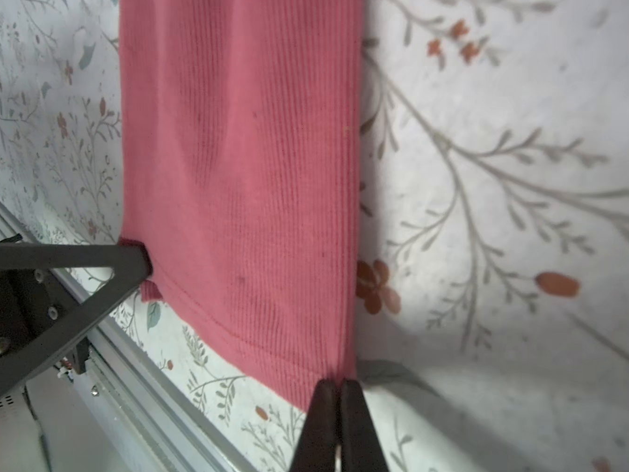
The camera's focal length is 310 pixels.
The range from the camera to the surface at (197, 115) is 12 cm.
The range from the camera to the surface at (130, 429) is 28 cm.
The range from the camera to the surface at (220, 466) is 19 cm.
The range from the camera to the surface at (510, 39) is 6 cm.
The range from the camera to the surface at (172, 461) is 24 cm.
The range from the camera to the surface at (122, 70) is 16 cm.
